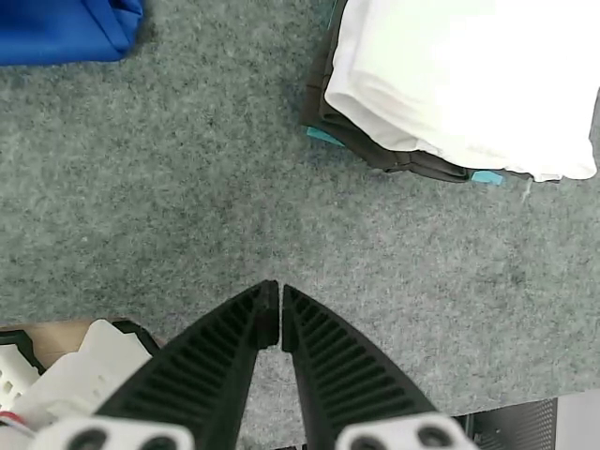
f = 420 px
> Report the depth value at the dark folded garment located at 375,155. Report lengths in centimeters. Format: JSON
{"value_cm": 22.0}
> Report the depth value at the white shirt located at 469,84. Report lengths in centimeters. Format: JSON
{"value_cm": 19.1}
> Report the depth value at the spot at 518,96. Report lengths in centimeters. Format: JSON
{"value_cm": 19.8}
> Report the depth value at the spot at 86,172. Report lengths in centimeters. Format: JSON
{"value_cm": 21.2}
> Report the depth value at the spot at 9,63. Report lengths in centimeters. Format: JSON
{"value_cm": 18.2}
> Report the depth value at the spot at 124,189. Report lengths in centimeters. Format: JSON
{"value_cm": 21.8}
